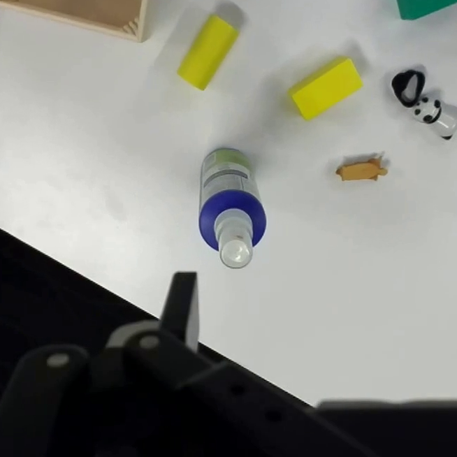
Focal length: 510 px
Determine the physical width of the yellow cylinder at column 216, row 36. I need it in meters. ~0.028 m
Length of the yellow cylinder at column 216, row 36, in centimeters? ~5.8 cm
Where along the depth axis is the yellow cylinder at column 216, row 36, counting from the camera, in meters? ~0.429 m
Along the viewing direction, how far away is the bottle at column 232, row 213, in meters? ~0.355 m
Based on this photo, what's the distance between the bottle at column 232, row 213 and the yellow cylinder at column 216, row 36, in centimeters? ~16.7 cm
